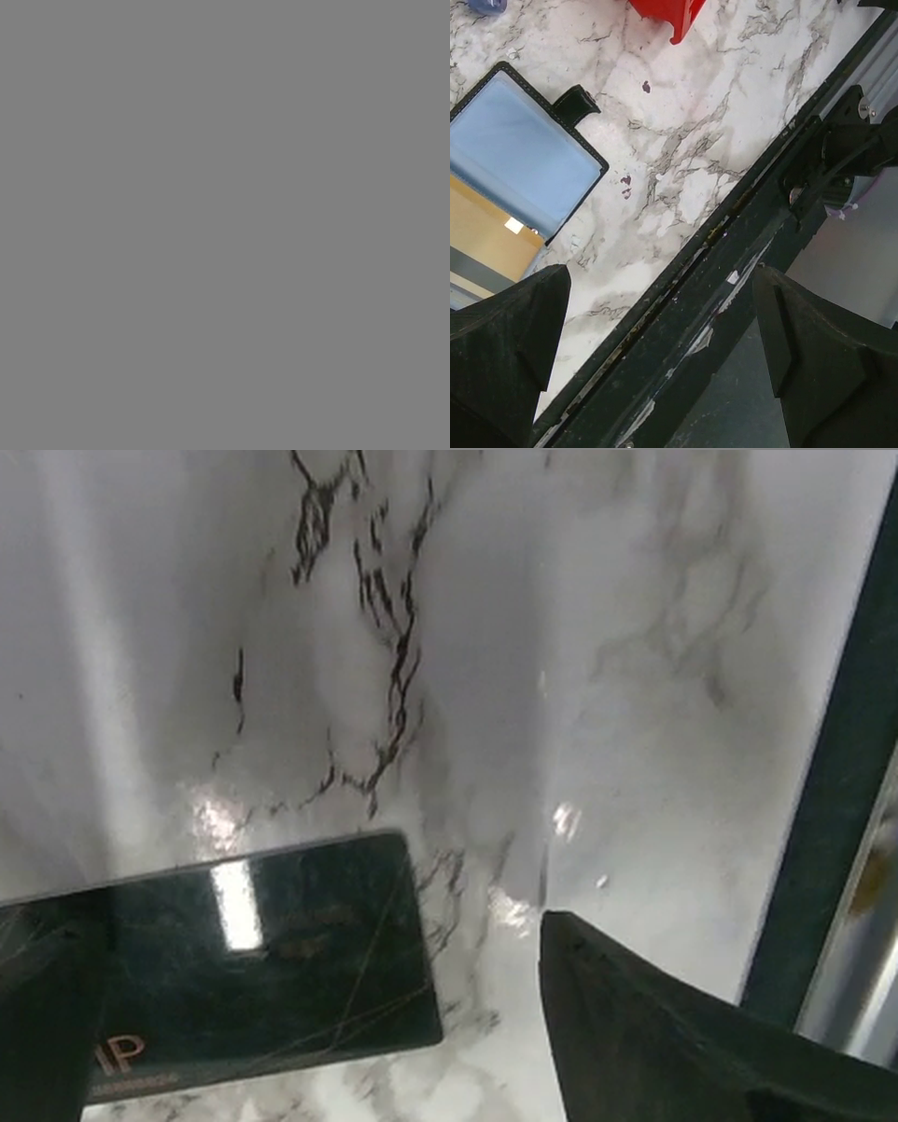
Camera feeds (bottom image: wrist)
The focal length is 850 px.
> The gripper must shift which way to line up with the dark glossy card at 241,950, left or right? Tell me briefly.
In this image, the dark glossy card at 241,950 sits on the gripper's left.
